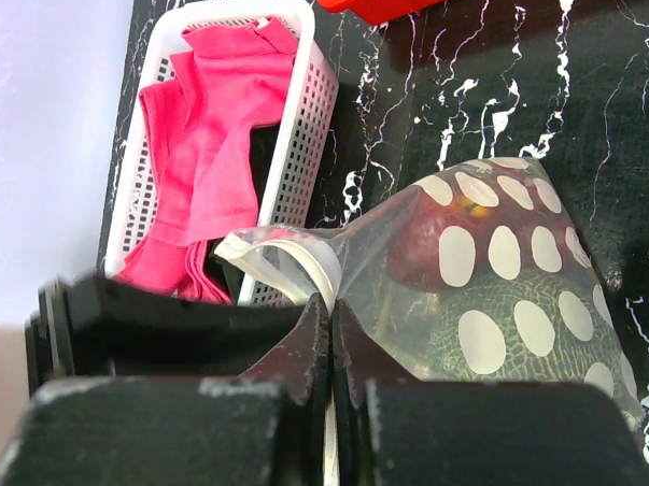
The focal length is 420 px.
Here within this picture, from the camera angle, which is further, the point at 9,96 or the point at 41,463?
the point at 9,96

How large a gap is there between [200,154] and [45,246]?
0.467 m

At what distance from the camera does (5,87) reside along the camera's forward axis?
0.685 m

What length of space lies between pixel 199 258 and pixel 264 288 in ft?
0.257

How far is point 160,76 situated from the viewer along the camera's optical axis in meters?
0.525

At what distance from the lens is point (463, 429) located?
31 millimetres

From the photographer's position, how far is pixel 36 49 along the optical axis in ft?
2.322

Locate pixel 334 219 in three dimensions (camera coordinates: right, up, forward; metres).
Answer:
(0.011, 0.025, 0.462)

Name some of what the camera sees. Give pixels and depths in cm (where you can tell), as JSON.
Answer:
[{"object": "melon", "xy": [509, 299]}, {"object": "basket", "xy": [304, 128], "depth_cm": 40.6}]

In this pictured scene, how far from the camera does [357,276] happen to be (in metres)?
0.154

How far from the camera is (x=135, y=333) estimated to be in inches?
5.97

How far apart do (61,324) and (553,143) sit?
1.157 ft

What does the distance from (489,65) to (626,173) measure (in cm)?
14.9

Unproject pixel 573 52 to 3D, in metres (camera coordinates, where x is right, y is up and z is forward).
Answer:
(0.200, 0.154, 0.332)

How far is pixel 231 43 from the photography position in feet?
1.496

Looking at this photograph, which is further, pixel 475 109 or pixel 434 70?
pixel 434 70

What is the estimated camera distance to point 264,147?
0.396 meters

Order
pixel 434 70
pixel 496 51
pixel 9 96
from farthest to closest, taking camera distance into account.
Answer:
pixel 9 96 > pixel 434 70 > pixel 496 51
